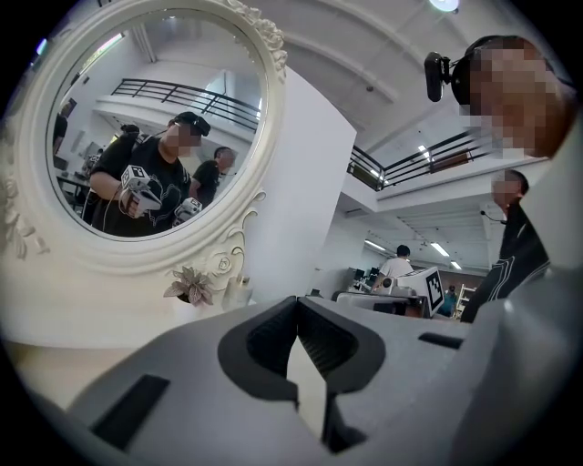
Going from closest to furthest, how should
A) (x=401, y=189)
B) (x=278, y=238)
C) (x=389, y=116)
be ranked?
(x=278, y=238)
(x=401, y=189)
(x=389, y=116)

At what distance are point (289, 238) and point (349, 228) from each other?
377.7 centimetres

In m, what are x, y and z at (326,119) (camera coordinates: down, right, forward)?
(-0.762, 0.226, 0.771)

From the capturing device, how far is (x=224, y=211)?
29.2cm

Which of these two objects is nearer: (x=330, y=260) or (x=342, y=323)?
(x=342, y=323)

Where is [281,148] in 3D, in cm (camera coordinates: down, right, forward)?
(-43.3, -6.4, 65.5)

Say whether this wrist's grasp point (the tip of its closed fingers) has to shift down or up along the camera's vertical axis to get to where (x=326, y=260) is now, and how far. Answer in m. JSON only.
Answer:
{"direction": "down", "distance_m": 0.787}

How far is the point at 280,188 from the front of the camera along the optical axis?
0.651 m

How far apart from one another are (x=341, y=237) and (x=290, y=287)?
3552 millimetres

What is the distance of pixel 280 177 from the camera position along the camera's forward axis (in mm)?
652

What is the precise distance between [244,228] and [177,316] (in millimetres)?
260

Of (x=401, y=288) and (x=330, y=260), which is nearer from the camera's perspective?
(x=401, y=288)

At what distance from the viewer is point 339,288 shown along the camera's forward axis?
12.621 ft

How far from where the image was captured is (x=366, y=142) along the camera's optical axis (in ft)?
12.027

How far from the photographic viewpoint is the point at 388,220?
3270 mm

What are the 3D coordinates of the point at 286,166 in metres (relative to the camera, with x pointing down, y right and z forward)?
(-0.334, -0.035, 0.664)

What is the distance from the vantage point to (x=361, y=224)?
4149mm

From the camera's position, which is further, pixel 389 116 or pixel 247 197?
pixel 389 116

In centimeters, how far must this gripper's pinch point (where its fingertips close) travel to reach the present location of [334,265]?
401.9

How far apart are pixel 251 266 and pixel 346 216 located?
386.5 cm

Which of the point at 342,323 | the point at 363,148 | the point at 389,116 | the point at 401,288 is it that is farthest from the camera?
the point at 363,148

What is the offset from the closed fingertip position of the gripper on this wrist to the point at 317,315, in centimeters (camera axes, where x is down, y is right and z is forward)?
(0.2, 0.8, -2.9)

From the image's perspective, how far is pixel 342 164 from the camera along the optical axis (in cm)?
80.2

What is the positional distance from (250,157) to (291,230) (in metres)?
0.405

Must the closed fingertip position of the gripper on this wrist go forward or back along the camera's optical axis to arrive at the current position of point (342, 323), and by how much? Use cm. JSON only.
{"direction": "back", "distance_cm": 4.8}

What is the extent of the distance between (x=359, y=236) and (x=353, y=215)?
86.4cm

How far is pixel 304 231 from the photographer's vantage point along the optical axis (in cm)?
70.4
